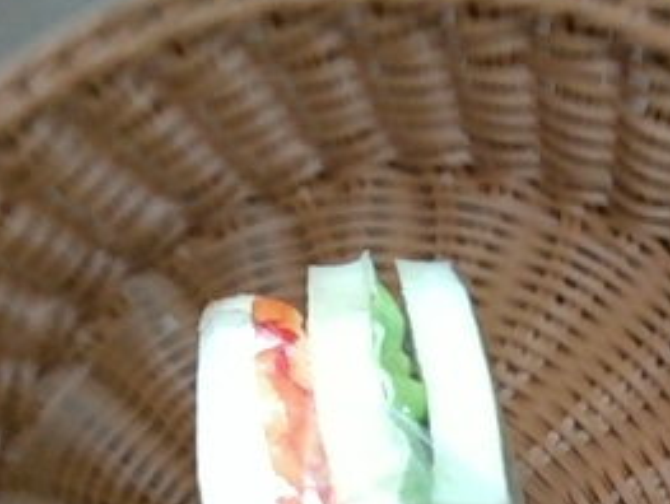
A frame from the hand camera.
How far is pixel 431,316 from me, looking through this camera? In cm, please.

I'd estimate 14.9 cm.

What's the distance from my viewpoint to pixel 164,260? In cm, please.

Estimated at 26.1 cm.

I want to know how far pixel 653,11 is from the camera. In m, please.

Its depth is about 0.203 m.

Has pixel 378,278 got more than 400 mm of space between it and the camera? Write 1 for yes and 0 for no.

0

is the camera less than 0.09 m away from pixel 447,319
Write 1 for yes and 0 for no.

0

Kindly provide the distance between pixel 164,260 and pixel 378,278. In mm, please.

It comes to 111 mm.

